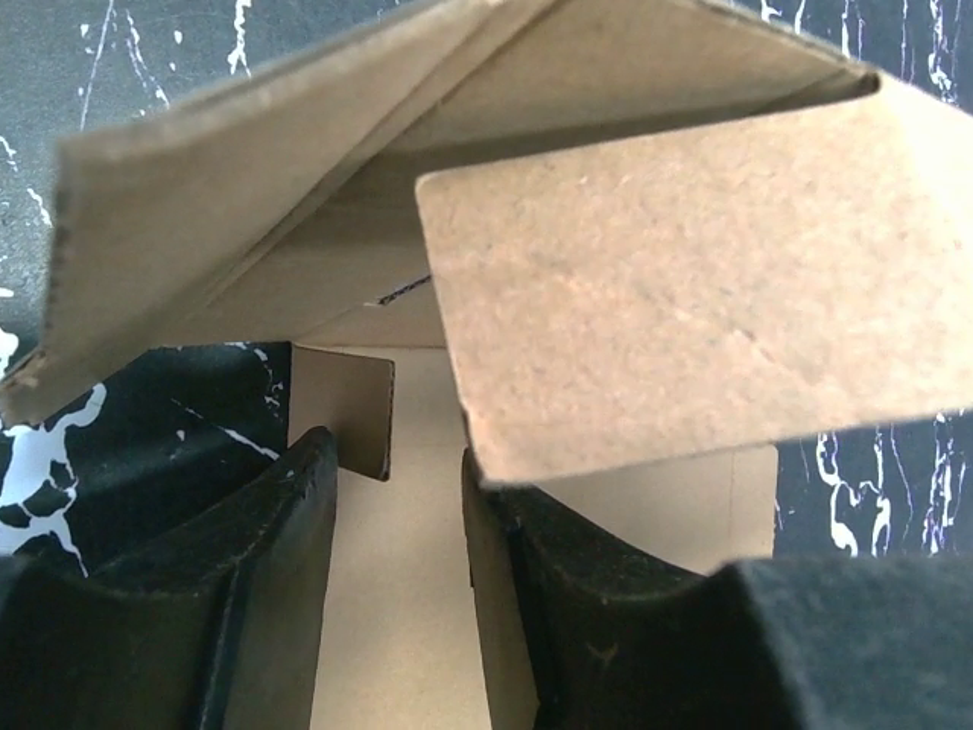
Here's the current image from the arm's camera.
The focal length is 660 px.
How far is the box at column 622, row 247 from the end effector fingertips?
Around 10.3 centimetres.
